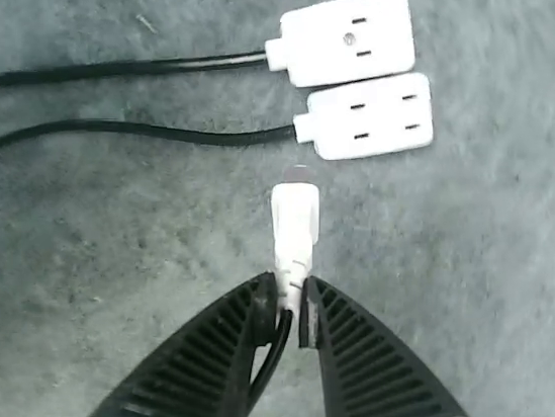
**Question:** how long is the white plug at 351,38
**Answer:** 5.8 cm.

**Question:** distance from camera to the white plug at 351,38?
**Answer:** 17.7 cm.

